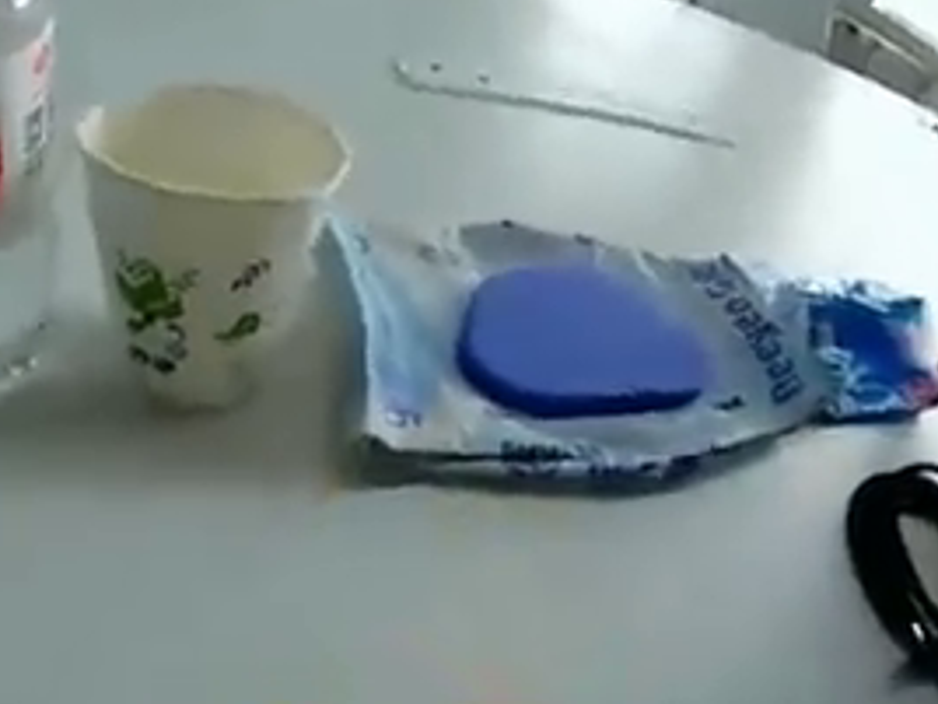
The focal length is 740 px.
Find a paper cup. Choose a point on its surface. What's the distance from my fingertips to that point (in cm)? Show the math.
Where the fingertips would meet: pixel (383, 681), depth ≈ 12.4 cm
Paper cup: pixel (260, 173), depth ≈ 21.2 cm
Ahead = object depth - fingertip depth = 21.2 - 12.4 = 8.8 cm
Right of the fingertips ≈ -3.8 cm
Down from the fingertips ≈ -11.7 cm
Straight-line distance = √(ahead² + right² + down²) = √(8.8² + (-3.8)² + (-11.7)²) = 15.1 cm
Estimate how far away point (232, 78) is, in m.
0.398
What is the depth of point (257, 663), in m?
0.170
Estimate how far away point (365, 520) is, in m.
0.208
